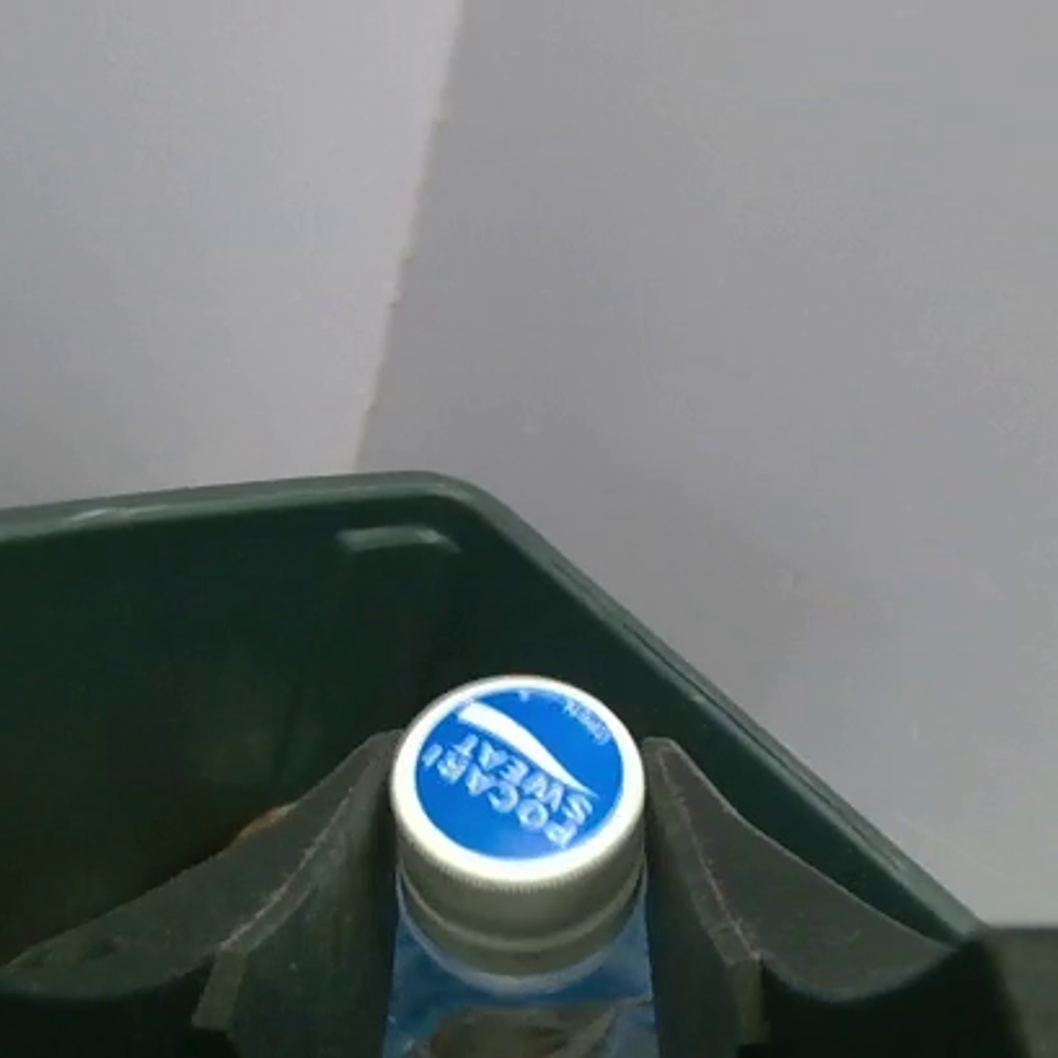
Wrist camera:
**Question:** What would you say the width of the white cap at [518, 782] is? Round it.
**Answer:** 3 centimetres

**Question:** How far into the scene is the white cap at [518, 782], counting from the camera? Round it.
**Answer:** 12 centimetres

